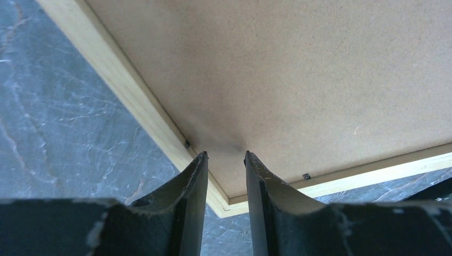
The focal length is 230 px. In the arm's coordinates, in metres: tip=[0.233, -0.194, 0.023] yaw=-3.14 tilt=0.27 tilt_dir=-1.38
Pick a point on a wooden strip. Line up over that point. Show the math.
Wooden strip: at (71, 13)
Where the gripper would land: (227, 148)
Offset right in the picture ≈ -0.069 m
Offset up in the picture ≈ 0.084 m
Picture right, in the arm's axes = (cos(yaw), sin(yaw)) = (cos(-3.14), sin(-3.14)) = (-1.000, -0.002)
Picture up, in the arm's axes = (-sin(yaw), cos(yaw)) = (0.002, -1.000)
Move = offset right × picture right + offset up × picture up = -0.069 × (-1.000, -0.002) + 0.084 × (0.002, -1.000) = (0.069, -0.084) m
Target = tip + move = (0.233, -0.194) + (0.069, -0.084) = (0.302, -0.278) m
Distance to move = √(0.069² + (-0.084)²) = 0.109 m
Lined up to begin with (within 0.02 m)? 0.109 ≥ 0.02, so no
